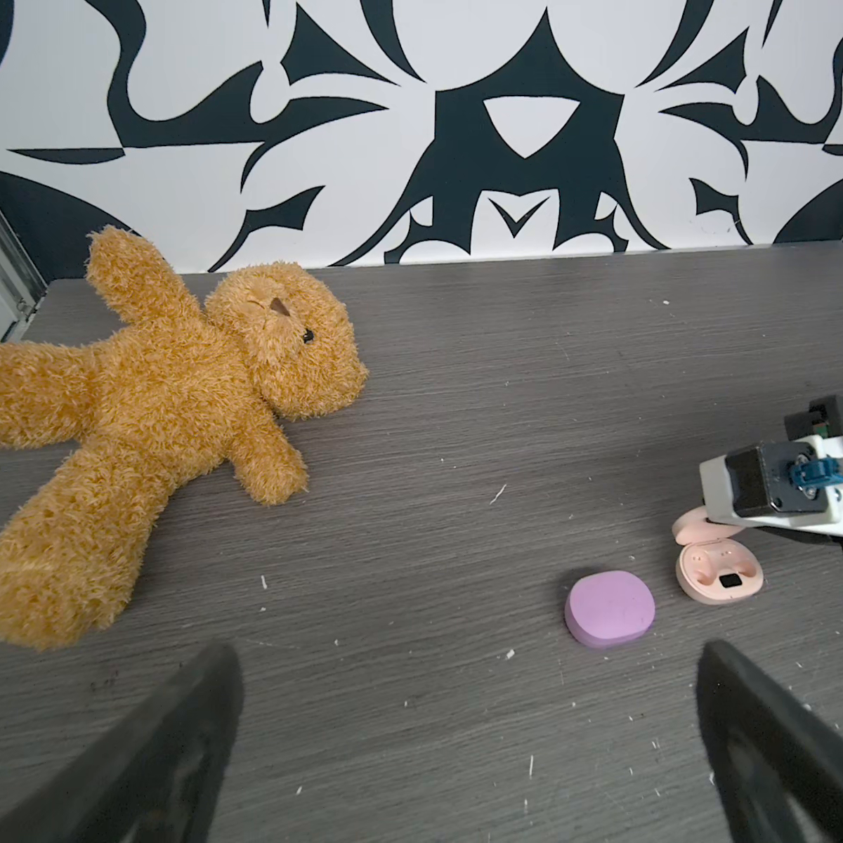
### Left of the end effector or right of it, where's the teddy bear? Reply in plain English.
For alignment with the teddy bear, the direction of travel is left.

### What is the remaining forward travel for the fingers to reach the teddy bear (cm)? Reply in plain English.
Projected onto the approach axis, the distance from the fingertips to the teddy bear comes to 24.4 cm.

